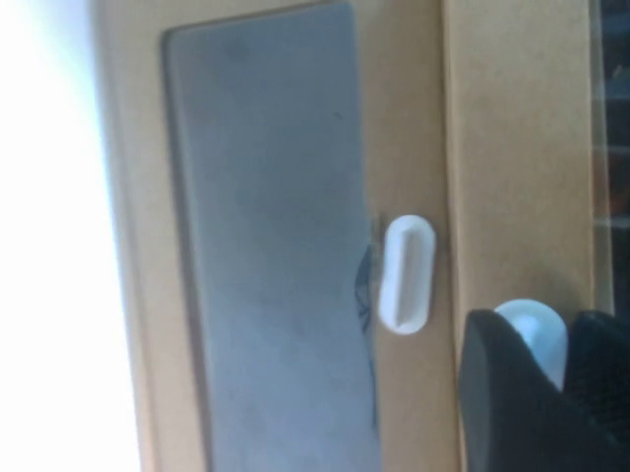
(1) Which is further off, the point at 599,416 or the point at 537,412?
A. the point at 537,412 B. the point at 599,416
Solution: B
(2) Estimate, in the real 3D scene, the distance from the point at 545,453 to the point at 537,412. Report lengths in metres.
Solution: 0.013 metres
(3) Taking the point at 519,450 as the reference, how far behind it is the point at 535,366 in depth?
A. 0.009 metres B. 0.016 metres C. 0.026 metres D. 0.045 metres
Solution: C
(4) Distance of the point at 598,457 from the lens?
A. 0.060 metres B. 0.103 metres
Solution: A
